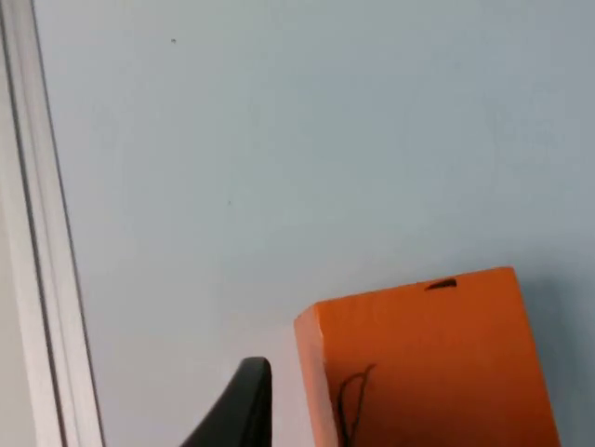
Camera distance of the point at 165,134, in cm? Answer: 19.6
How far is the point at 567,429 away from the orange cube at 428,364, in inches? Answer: 3.5
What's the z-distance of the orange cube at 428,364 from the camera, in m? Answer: 0.134
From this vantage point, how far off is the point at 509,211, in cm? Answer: 20.9
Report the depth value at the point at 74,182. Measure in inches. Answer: 7.4
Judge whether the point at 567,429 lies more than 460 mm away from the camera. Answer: no
